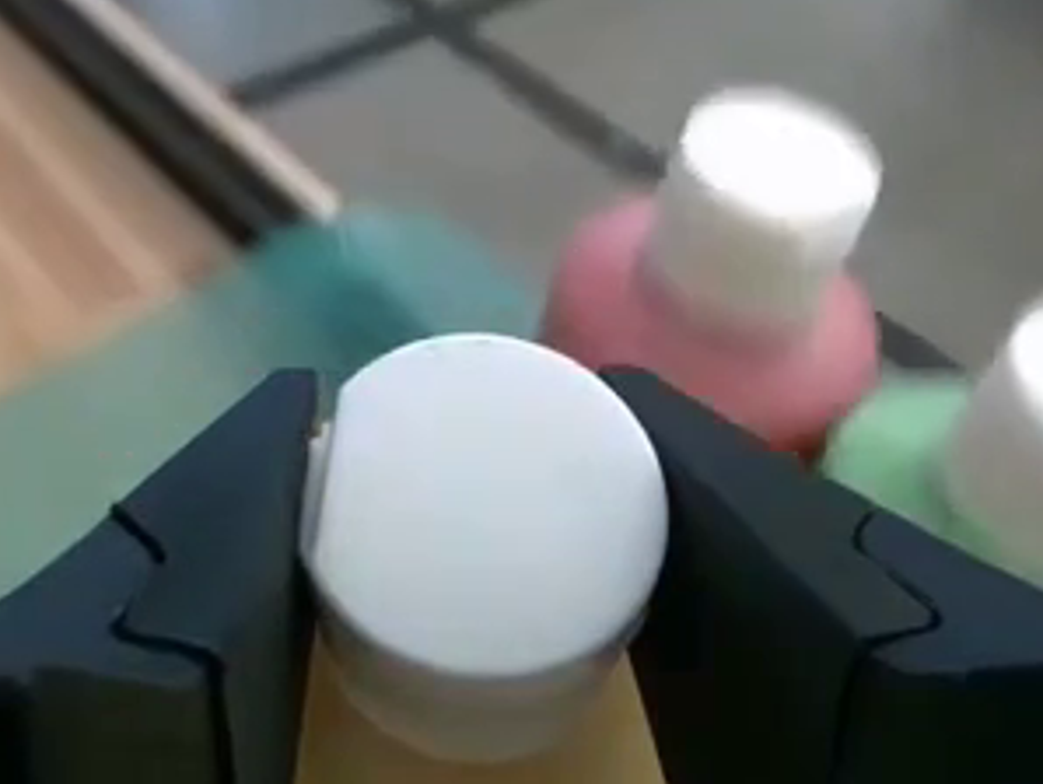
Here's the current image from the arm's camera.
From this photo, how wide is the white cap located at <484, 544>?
About 2.6 centimeters
